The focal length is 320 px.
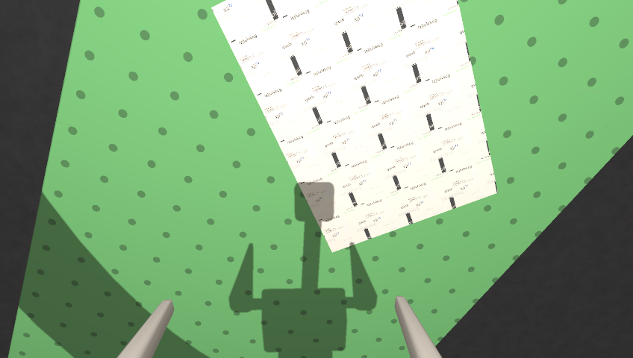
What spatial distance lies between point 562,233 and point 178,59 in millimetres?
1675

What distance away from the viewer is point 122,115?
1.081 ft

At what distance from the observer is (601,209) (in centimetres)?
136.5

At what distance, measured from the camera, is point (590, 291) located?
5.098ft

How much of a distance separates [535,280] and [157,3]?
1.815m

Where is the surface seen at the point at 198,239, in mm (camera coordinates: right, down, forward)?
(-145, 74, 394)

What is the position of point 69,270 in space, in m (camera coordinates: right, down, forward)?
(-0.312, 0.116, 0.407)

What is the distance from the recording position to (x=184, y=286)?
422 mm

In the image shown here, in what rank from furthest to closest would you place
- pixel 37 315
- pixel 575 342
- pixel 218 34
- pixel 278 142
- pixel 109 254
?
pixel 575 342 > pixel 37 315 > pixel 109 254 > pixel 278 142 > pixel 218 34

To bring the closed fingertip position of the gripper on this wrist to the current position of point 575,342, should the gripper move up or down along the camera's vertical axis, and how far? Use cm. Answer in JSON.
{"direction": "down", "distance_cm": 81.1}

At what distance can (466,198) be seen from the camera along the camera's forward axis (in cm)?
38.1

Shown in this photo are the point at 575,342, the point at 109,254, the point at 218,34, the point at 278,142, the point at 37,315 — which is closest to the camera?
the point at 218,34

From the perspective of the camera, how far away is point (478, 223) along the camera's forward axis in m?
0.395

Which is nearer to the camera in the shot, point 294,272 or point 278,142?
point 278,142

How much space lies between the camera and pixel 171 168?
0.355 metres

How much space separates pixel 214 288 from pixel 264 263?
0.258 feet

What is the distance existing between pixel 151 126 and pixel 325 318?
1.089ft

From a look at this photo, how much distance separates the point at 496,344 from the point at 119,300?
1.881 meters

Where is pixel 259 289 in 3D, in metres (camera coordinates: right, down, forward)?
(-0.076, 0.146, 0.428)

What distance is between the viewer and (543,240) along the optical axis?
1.423m

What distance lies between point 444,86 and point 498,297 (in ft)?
5.191

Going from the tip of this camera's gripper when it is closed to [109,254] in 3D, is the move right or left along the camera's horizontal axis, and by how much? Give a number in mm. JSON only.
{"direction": "left", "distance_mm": 243}

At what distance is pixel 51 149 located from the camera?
0.342 m

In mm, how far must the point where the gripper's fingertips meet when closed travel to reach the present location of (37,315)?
488

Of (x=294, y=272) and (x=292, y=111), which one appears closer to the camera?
(x=292, y=111)

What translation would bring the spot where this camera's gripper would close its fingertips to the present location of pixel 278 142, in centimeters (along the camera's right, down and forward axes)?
(-2.8, -9.2, 20.8)
